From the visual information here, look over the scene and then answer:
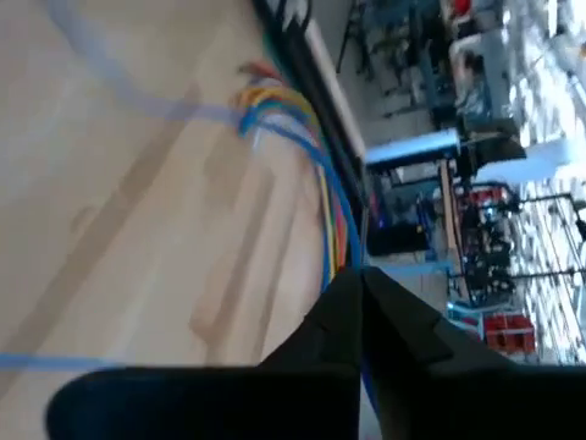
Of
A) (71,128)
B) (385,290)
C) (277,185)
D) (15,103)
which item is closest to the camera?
(385,290)

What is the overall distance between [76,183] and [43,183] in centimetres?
1.7

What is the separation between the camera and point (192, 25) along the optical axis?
0.314 meters

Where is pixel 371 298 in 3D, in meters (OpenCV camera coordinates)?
(0.017, 0.016, 0.081)

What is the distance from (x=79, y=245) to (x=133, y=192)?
0.047 m

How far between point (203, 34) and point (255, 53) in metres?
0.085

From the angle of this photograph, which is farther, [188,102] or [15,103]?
[188,102]

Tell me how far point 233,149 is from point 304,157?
5.98 inches

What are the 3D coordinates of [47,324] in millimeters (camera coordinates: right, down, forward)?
(-108, 46, 180)

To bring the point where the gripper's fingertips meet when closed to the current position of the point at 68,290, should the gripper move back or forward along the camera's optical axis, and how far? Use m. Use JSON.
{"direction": "forward", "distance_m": 0.083}

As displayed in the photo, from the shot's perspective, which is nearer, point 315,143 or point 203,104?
point 203,104

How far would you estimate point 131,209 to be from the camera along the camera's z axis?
9.16 inches

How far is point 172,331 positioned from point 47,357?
7.6 cm

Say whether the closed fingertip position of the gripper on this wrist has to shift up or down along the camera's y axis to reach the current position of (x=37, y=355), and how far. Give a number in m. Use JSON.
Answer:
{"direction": "down", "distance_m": 0.040}

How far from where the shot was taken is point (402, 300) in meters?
0.079

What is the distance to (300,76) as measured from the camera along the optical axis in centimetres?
46.5

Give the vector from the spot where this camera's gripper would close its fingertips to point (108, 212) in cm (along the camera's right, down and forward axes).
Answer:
(-11.8, -2.2, 11.0)

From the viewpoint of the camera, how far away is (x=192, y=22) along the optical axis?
1.033 ft

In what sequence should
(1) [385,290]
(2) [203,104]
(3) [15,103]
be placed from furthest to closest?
(2) [203,104]
(3) [15,103]
(1) [385,290]

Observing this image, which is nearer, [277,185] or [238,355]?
[238,355]

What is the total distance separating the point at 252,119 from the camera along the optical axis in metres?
0.376

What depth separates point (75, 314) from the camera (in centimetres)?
19.3

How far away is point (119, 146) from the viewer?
9.13 inches

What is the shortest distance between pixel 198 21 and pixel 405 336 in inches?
12.95

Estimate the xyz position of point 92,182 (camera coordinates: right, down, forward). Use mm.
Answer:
(-105, -20, 212)

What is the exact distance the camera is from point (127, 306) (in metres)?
0.219

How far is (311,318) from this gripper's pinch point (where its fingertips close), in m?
0.040
